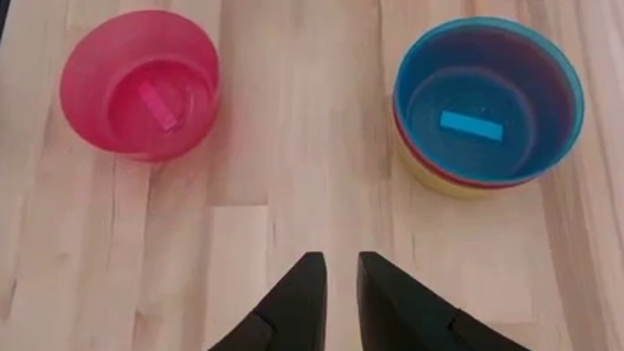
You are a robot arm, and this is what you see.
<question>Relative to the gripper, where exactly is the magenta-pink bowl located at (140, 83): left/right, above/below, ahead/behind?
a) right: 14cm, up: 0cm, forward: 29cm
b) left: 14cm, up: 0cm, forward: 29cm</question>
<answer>b) left: 14cm, up: 0cm, forward: 29cm</answer>
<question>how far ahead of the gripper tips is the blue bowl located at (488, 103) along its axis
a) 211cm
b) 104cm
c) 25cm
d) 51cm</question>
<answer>c) 25cm</answer>
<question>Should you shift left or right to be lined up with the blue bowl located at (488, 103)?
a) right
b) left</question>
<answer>a) right</answer>
